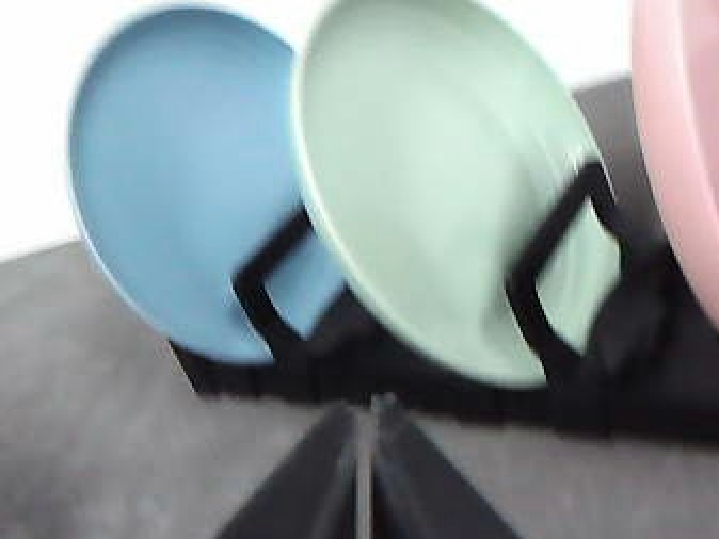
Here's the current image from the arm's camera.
(1) Compute the depth of point (299,77) in camera coordinates. Report lengths in centimetres. Leave out the unit.
Solution: 39.7
(2) Please tell me the depth of point (301,118) as seen from the camera. Report lengths in centimetres. Leave out the unit.
Solution: 39.2
(3) What's the distance from my viewpoint to point (48,365), in centimetres? Leave out the unit.
Solution: 67.0
(4) Estimate depth: point (331,188). Report lengths in centimetres. Leave out the unit.
Solution: 39.6
